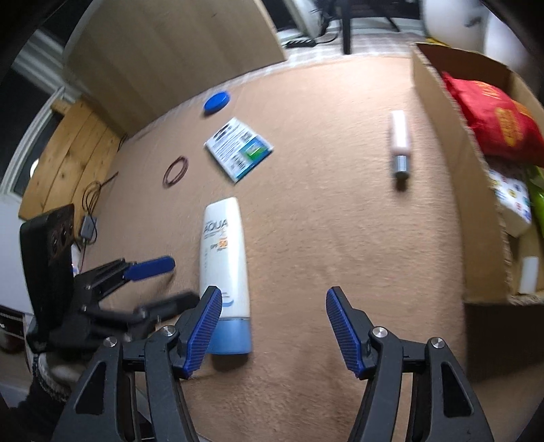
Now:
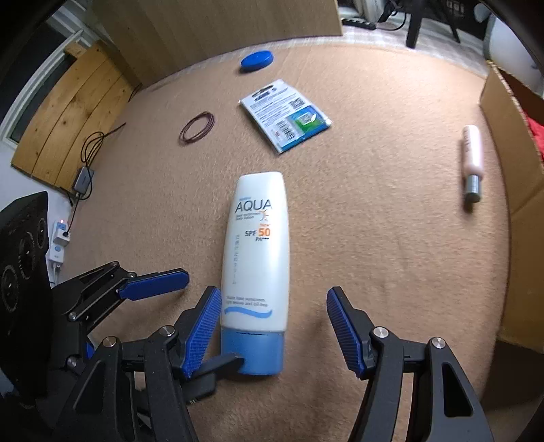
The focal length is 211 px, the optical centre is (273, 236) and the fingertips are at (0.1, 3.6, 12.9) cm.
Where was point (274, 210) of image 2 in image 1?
[230, 226]
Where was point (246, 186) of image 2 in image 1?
[210, 212]
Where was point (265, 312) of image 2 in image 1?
[228, 302]
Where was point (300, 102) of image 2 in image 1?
[248, 136]
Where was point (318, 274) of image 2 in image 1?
[270, 270]
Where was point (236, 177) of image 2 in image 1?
[205, 207]
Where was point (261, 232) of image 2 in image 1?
[221, 244]
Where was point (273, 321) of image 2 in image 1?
[235, 308]
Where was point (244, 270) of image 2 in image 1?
[211, 274]
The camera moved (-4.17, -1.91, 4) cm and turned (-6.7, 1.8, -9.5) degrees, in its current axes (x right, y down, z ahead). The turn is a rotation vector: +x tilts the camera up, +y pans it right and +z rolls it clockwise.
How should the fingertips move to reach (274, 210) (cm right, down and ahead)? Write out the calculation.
Match in image 1: (230, 226)
Lens distortion: small
With the camera's turn undone = (230, 226) rotated by (6.7, -1.8, 9.5) degrees = (227, 193)
Disparity in x = 227 - 274 = -47 px
Pixels from centre = 227 - 273 = -46 px
Depth = (focal length * move right - pixels from centre * move ahead) / disparity = (211 * (-4.17) - (-46) * 4) / (-47) = (-879.87 - (-184)) / (-47) = -695.87 / (-47) = 14.8 cm
Right of the camera = (x - centre x) * depth / focal length = (274 - 273) * 14.8 / 211 = 0.1 cm
Down from the camera = (y - centre y) * depth / focal length = (210 - 236) * 14.8 / 211 = -1.8 cm
From the fingertips = (right, down, depth) - fingertips = (0.1, -1.8, 14.8) - (0.1, 3.6, 12.9) = (0.0, -5.4, 1.9) cm
Would closing now pinch that exact spot? no
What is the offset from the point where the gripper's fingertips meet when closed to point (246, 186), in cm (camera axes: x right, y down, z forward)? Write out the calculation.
Match in image 1: (210, 212)
Lens distortion: small
With the camera's turn undone = (210, 212) rotated by (6.7, -1.8, 9.5) degrees = (208, 175)
Disparity in x = 208 - 246 = -38 px
Pixels from centre = 208 - 273 = -65 px
Depth = (focal length * move right - pixels from centre * move ahead) / disparity = (211 * (-4.17) - (-65) * 4) / (-38) = (-879.87 - (-260)) / (-38) = -619.87 / (-38) = 16.3 cm
Right of the camera = (x - centre x) * depth / focal length = (246 - 273) * 16.3 / 211 = -2.1 cm
Down from the camera = (y - centre y) * depth / focal length = (186 - 236) * 16.3 / 211 = -3.9 cm
From the fingertips = (right, down, depth) - fingertips = (-2.1, -3.9, 16.3) - (0.1, 3.6, 12.9) = (-2.2, -7.5, 3.4) cm
Would closing now pinch that exact spot? no
